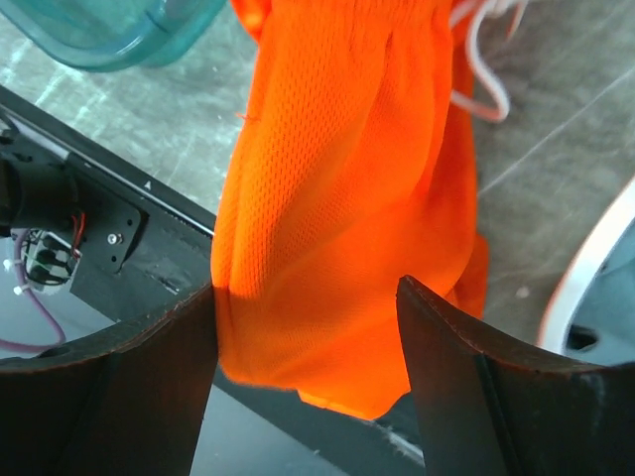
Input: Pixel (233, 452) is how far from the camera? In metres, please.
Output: about 0.360 metres
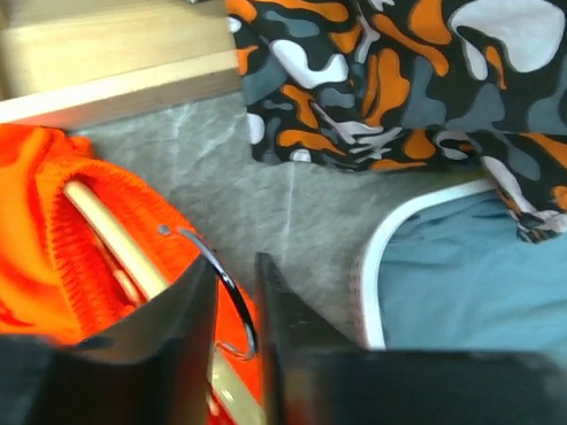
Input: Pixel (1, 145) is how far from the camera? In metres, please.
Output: about 0.305 metres
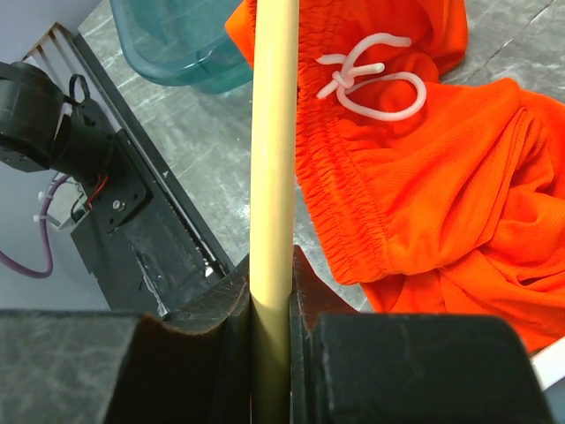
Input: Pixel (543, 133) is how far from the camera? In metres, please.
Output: about 0.223 metres
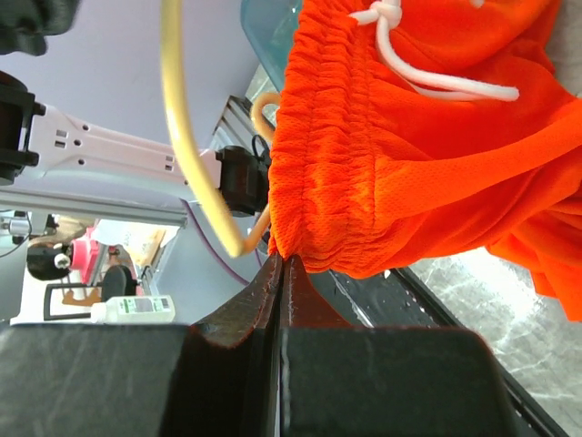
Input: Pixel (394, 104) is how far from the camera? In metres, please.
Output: about 0.176 metres
